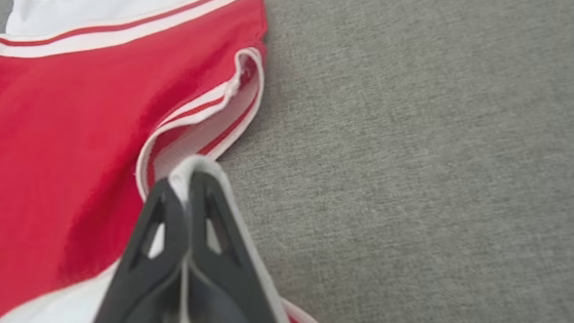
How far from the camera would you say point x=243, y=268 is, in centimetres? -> 7.9
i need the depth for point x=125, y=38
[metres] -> 0.233
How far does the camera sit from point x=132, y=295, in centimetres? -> 7.2
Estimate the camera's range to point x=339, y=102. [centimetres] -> 19.6
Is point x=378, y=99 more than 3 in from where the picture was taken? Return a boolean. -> True
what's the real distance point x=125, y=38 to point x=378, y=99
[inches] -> 4.8
